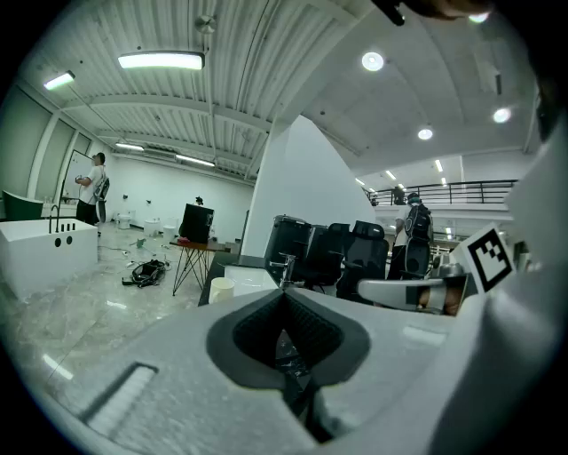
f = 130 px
> What's the distance from my viewpoint to the mug @ (221, 289) (metres)?
0.39 m.
> Please give distance of the mug @ (221, 289) from the spot at (271, 157). Answer in metres.
1.68 m.
> distance from camera to the spot at (387, 185) (metres)?
5.73 m.
> The spot at (271, 157) nearer to the lens than the spot at (325, 165)?
Yes.
